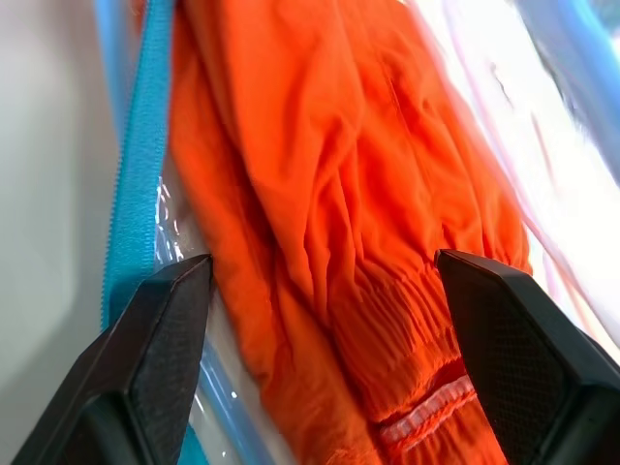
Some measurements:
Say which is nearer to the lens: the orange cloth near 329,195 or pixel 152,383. Pixel 152,383.
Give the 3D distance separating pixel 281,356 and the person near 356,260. I can't see the person here.
